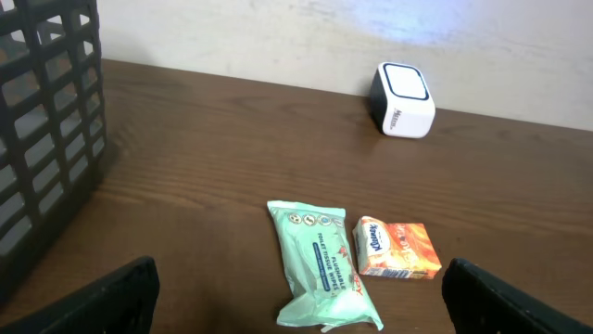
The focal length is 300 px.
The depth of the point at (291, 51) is 56.2 centimetres.
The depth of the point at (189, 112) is 45.2 centimetres.
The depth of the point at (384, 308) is 26.3 centimetres.
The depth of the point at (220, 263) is 26.9 centimetres.
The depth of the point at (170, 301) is 23.5 centimetres.
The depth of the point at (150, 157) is 35.9 centimetres.
